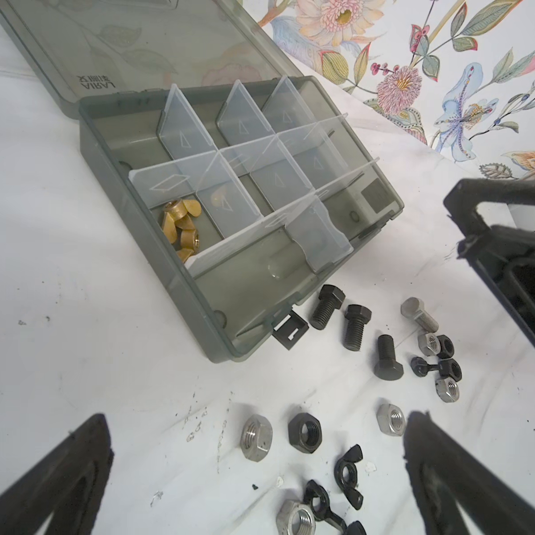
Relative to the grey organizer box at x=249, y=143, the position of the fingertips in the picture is lower.
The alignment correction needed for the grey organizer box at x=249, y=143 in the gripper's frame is 0.4 centimetres left and 5.5 centimetres up.
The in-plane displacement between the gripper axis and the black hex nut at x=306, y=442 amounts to 3.9 centimetres right and 13.9 centimetres down.
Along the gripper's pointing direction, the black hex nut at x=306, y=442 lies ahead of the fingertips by 8.9 centimetres.
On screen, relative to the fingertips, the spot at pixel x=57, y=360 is higher.
